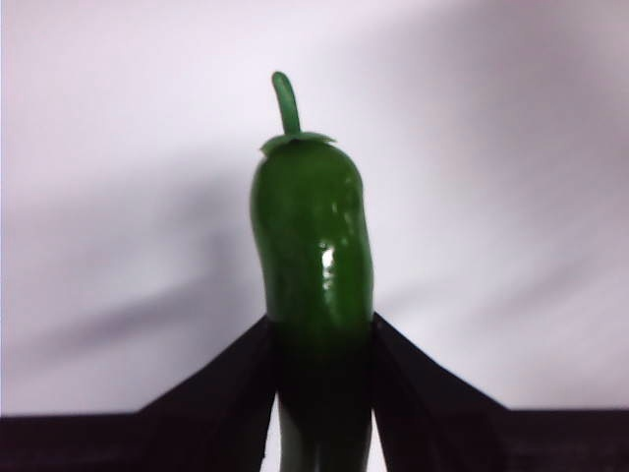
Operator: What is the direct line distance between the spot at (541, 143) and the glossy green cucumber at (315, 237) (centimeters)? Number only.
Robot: 21.5
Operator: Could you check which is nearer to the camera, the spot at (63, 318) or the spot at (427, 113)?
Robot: spot at (63, 318)
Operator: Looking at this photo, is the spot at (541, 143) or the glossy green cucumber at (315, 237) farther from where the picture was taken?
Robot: spot at (541, 143)
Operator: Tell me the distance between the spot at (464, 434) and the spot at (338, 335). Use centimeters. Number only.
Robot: 3.7
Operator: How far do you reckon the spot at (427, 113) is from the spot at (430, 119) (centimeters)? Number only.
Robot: 0.4
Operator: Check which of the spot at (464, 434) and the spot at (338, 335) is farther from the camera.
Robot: spot at (338, 335)
